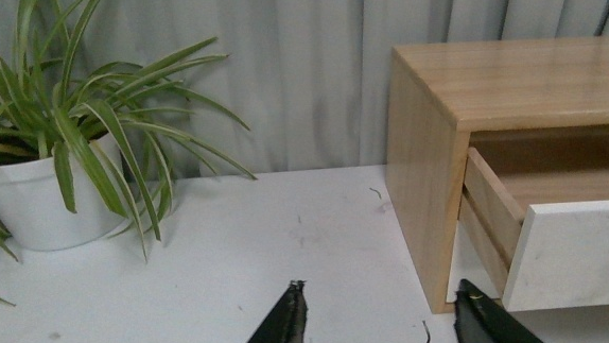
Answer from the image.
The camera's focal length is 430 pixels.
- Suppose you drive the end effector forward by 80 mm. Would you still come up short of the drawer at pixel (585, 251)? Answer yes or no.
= Yes.
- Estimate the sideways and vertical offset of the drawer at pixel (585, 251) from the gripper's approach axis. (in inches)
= 5.5 to the right, 3.3 down
